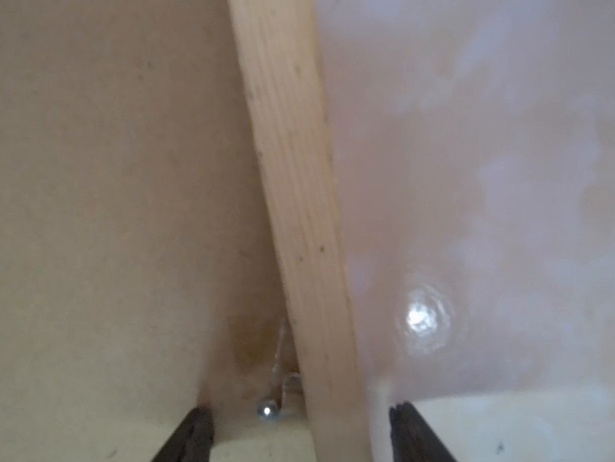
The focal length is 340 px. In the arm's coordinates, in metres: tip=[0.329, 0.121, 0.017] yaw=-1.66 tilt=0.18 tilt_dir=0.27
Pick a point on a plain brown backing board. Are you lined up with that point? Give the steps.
Plain brown backing board: at (48, 258)
Spot straight below the gripper: (296, 406)
Gap right in the picture ≈ -0.064 m
Gap up in the picture ≈ 0.043 m
Picture right, in the arm's axes = (cos(yaw), sin(yaw)) = (cos(-1.66), sin(-1.66)) = (-0.089, -0.996)
Picture up, in the arm's axes = (-sin(yaw), cos(yaw)) = (0.996, -0.089)
Move = gap right × picture right + gap up × picture up = -0.064 × (-0.089, -0.996) + 0.043 × (0.996, -0.089) = (0.049, 0.060) m
Target = tip + move = (0.329, 0.121) + (0.049, 0.060) = (0.378, 0.181) m
Length of the move = √(0.049² + 0.060²) = 0.077 m
Lined up (within 0.02 m)? 0.077 ≥ 0.02, so no
